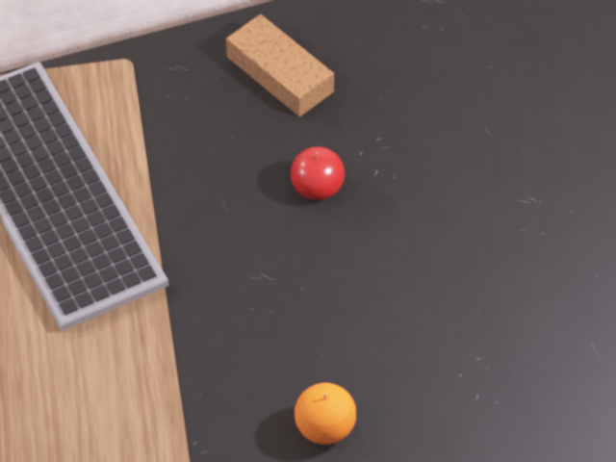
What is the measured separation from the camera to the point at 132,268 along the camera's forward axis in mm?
2596

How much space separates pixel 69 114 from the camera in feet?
8.961

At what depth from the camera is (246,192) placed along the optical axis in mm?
2679

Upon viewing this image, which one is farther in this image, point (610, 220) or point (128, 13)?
point (128, 13)

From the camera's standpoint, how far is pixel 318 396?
2.447 metres

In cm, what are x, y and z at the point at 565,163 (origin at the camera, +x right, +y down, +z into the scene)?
(29.6, -7.8, 269.5)

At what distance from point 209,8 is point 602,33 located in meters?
0.585

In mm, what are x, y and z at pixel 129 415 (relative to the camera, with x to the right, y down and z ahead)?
(-191, 197, 2504)

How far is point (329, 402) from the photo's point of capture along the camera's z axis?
8.010 feet

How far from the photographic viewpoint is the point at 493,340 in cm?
255.4

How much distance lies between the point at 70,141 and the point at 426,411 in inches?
21.14

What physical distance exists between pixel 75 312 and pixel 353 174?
36.5cm

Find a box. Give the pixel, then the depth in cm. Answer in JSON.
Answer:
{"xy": [280, 64], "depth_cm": 274.3}

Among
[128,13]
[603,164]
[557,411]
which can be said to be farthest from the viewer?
[128,13]

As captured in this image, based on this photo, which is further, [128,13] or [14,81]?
[128,13]

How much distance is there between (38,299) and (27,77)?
1.009 ft

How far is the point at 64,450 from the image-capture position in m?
2.479

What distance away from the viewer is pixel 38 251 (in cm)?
261.1
